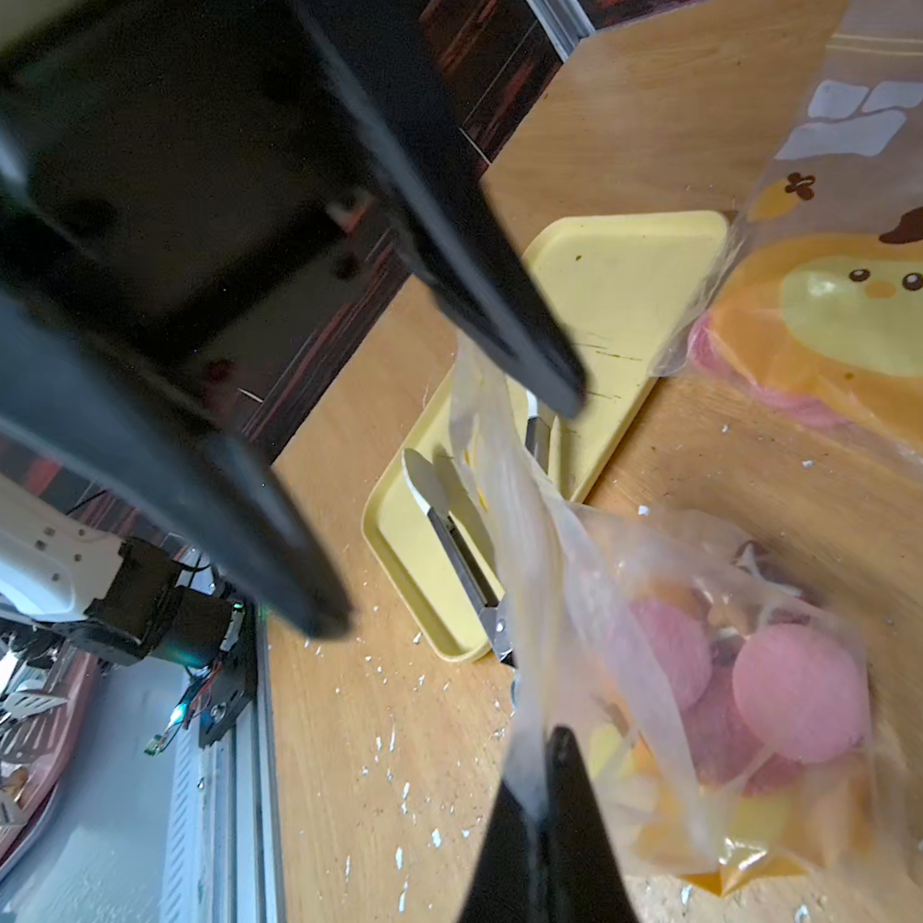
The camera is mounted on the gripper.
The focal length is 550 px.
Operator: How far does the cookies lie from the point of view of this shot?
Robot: ~17.6cm
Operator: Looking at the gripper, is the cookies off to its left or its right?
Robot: right
